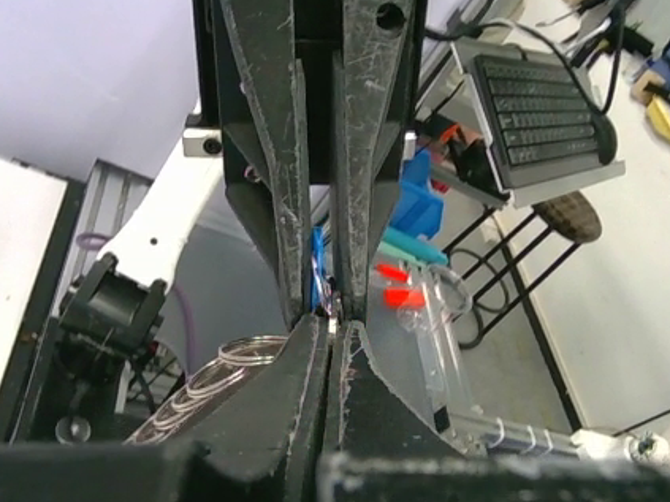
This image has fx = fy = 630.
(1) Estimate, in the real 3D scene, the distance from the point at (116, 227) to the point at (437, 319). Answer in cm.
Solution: 51.2
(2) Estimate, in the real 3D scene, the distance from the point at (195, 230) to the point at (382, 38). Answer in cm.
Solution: 71.8
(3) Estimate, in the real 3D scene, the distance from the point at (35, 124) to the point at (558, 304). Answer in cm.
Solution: 242.1
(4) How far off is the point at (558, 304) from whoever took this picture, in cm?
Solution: 273.7
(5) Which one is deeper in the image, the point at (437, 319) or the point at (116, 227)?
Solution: point at (437, 319)
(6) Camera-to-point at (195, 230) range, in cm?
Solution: 84.9
